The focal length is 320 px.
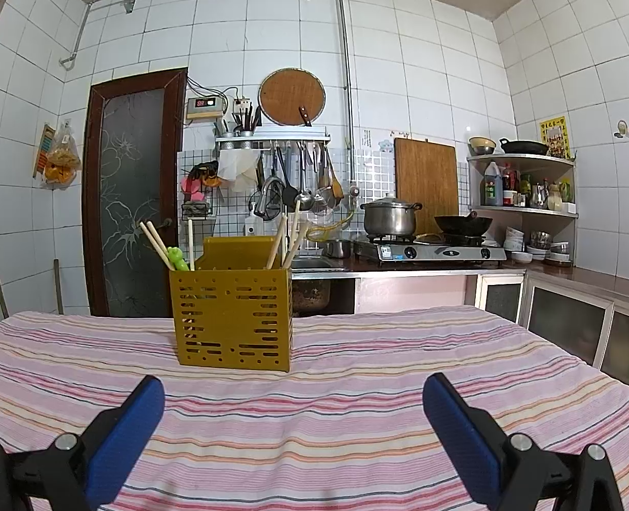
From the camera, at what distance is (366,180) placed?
173.6 centimetres

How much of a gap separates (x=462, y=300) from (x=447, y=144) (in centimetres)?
105.0

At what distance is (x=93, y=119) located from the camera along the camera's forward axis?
4.778 feet

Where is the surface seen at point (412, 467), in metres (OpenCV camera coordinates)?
(0.080, 0.161, 0.197)

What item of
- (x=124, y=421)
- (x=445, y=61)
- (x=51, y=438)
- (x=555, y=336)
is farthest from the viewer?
(x=445, y=61)

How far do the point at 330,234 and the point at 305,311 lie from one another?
0.56 metres

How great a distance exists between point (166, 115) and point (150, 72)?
1.128 feet

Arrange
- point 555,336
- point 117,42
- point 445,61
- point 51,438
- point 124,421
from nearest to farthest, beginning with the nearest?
point 124,421 < point 51,438 < point 555,336 < point 117,42 < point 445,61

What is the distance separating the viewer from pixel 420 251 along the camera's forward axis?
1.30 metres

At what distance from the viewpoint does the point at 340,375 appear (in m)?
0.36

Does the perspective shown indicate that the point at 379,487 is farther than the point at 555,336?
No

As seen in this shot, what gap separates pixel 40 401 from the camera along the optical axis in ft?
0.75

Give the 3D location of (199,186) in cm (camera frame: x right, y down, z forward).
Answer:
(-59.9, -37.2, 156.9)

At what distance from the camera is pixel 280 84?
1.61m

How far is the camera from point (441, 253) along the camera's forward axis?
1317 mm

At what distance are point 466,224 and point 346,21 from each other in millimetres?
1472

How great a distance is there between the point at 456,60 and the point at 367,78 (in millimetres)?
788

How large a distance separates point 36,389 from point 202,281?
0.27 meters

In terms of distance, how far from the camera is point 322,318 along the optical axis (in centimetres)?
55.5

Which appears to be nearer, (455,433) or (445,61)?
(455,433)

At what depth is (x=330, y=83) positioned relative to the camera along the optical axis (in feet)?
5.48

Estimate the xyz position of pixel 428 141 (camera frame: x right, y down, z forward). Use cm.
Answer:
(71.6, -72.3, 180.4)

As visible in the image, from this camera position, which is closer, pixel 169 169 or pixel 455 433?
pixel 455 433
